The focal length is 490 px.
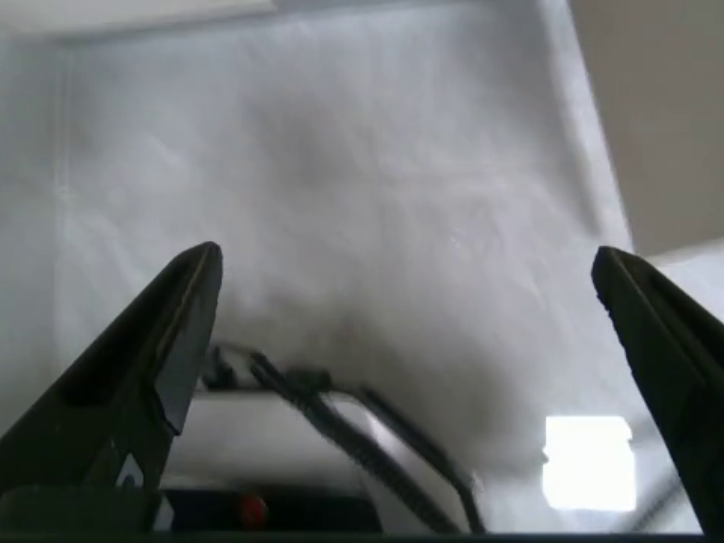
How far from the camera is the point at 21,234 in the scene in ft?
2.619

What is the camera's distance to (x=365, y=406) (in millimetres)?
494

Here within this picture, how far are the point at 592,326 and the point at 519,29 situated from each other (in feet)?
1.495

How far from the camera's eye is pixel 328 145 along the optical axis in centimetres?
78.5

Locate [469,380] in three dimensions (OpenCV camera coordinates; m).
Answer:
(0.151, 0.153, 0.686)

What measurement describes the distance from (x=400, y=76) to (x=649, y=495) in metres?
0.700

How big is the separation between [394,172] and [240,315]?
0.326 m

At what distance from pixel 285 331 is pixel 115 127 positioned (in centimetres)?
48.7

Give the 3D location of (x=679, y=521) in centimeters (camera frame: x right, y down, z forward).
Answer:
(42.2, 33.2, 63.7)

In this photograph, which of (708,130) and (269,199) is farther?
(269,199)

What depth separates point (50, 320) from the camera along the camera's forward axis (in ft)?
2.787

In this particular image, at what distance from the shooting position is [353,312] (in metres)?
0.734

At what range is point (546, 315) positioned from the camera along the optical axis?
67.5 centimetres

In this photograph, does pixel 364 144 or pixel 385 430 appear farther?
pixel 364 144

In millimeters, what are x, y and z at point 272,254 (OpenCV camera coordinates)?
(-140, -27, 779)

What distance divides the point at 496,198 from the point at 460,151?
91mm

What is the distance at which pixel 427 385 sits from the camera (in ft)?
2.290

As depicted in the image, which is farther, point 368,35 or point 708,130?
point 368,35

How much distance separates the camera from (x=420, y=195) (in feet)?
2.416

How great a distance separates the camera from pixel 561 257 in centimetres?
67.9

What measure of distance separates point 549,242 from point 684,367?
0.641 metres
